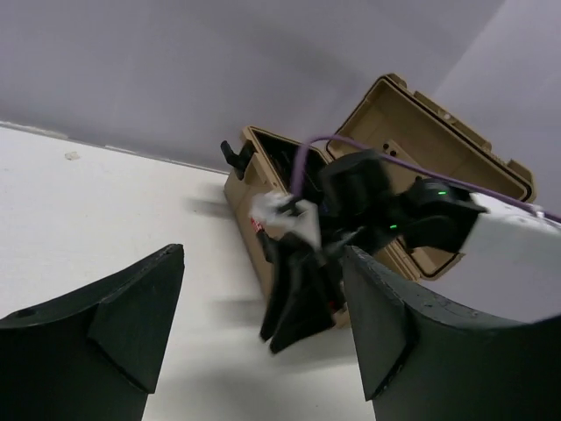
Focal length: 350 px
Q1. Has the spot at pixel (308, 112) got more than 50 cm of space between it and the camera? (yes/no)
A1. Yes.

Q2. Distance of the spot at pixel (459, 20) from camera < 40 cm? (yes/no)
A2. No.

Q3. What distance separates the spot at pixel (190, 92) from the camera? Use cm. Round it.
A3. 78 cm.

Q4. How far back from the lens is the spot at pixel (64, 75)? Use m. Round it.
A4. 0.66 m.

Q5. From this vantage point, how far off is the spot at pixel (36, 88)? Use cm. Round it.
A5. 66 cm.

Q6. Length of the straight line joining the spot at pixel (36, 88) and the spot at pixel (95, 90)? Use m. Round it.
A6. 0.10 m.

